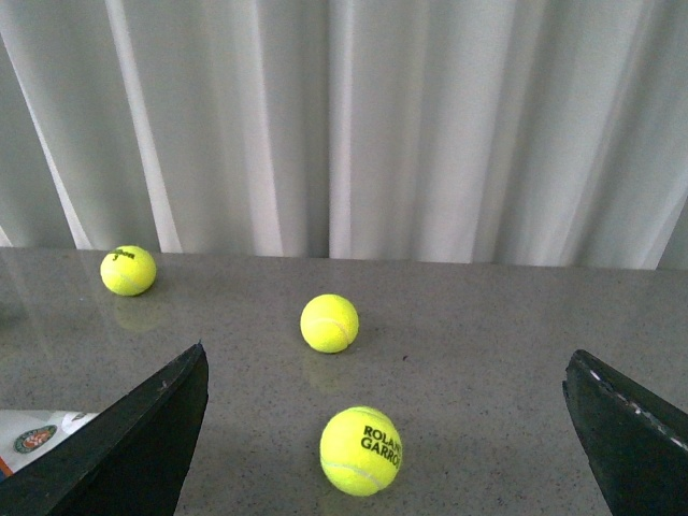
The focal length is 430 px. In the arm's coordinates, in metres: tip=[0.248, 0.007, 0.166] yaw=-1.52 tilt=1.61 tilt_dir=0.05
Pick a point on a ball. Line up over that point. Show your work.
Ball: at (361, 452)
Going straight down, the gripper lands: below the picture
Offset right in the picture ≈ 0.000 m
Offset up in the picture ≈ 0.145 m
Picture right, in the arm's axes = (cos(yaw), sin(yaw)) = (cos(-1.52), sin(-1.52)) = (0.051, -0.999)
Picture up, in the arm's axes = (-sin(yaw), cos(yaw)) = (0.999, 0.051)
Move = offset right × picture right + offset up × picture up = 0.000 × (0.051, -0.999) + 0.145 × (0.999, 0.051) = (0.145, 0.007) m
Goal = tip + move = (0.248, 0.007) + (0.145, 0.007) = (0.393, 0.014) m
Length of the move = √(0.145² + 0.007²) = 0.145 m
Already lined up (within 0.02 m)? 0.145 ≥ 0.02, so no
